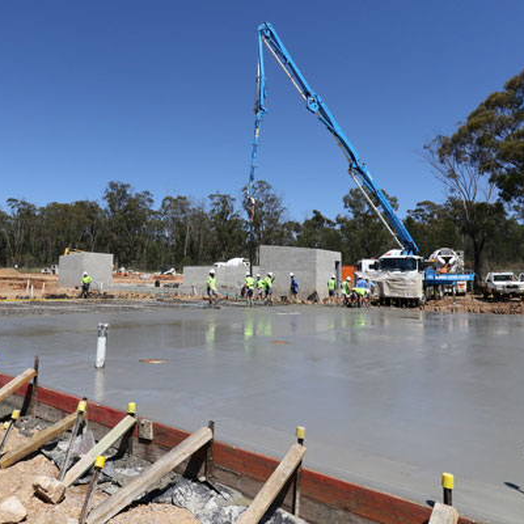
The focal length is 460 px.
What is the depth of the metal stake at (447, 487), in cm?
246.7
